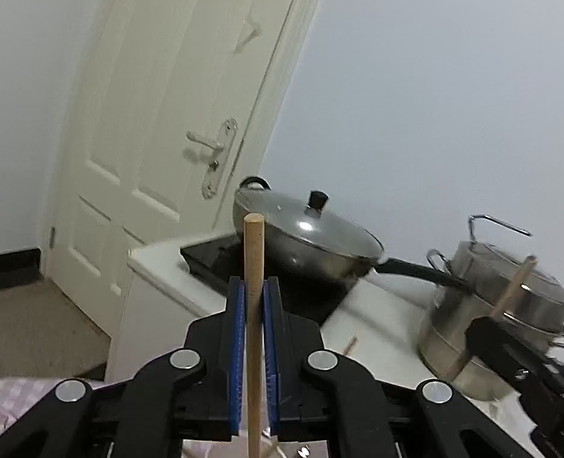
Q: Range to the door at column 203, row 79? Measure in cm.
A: 107.4 centimetres
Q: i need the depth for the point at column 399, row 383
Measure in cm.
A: 54.8 centimetres
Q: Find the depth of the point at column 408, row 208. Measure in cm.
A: 89.6 centimetres
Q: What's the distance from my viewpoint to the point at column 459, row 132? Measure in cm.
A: 82.1 centimetres
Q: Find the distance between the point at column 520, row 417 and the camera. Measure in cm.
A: 51.7 centimetres
